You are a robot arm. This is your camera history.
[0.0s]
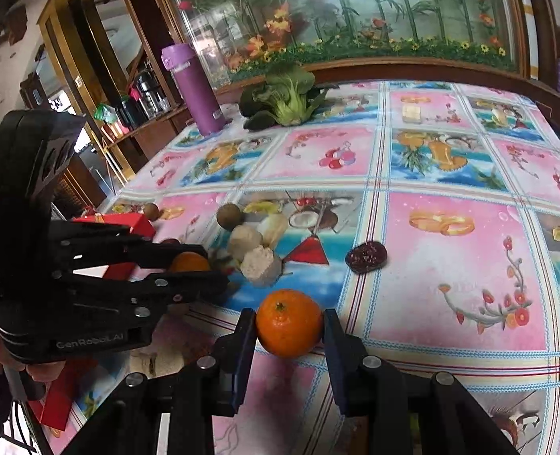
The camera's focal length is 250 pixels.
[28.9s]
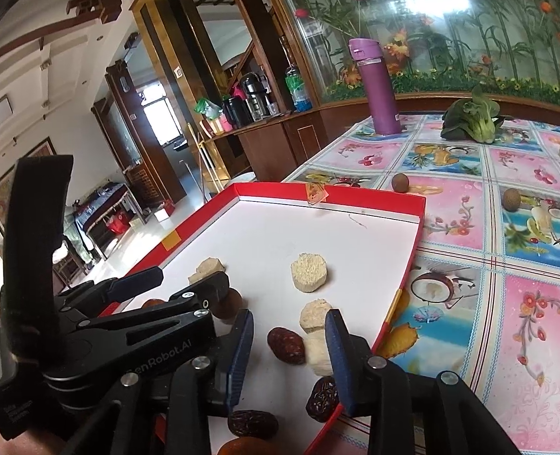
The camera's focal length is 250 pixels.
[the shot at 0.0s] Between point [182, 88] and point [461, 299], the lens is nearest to point [461, 299].
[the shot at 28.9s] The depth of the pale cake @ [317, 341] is 13 centimetres.
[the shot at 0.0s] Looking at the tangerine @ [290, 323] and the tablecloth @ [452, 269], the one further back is the tablecloth.
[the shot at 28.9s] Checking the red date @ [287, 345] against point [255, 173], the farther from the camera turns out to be point [255, 173].
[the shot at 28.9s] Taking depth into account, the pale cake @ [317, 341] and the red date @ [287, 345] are 2 centimetres apart.
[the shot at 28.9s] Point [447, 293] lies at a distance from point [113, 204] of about 383 centimetres.
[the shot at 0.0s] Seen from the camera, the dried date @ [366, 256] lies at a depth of 14 centimetres.
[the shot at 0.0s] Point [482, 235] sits 14 centimetres from the camera.
